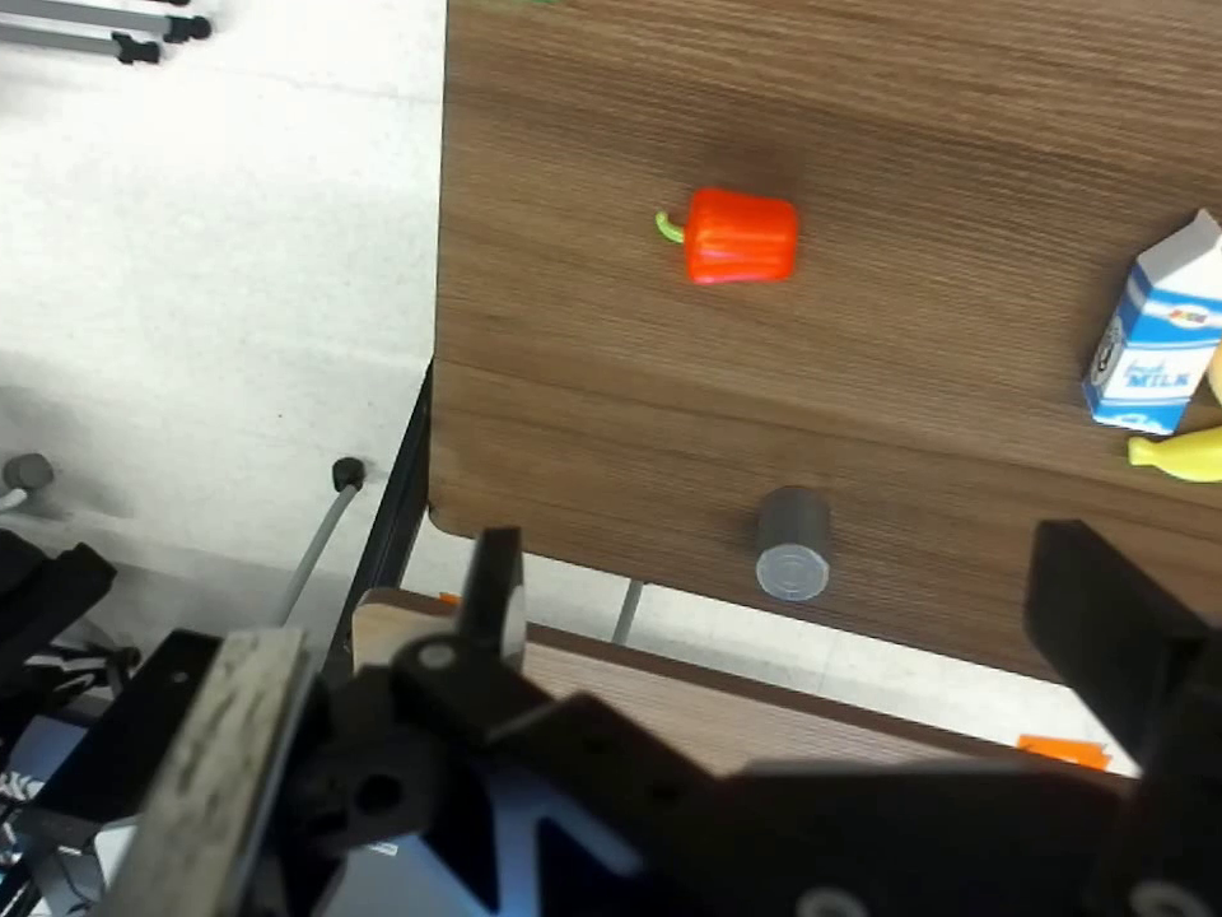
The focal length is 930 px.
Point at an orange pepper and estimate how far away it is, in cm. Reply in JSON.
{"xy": [740, 237], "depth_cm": 47.1}
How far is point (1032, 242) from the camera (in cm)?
49.5
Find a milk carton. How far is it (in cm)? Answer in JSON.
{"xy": [1180, 297], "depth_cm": 42.5}
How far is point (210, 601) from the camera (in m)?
2.133
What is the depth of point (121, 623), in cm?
224.9
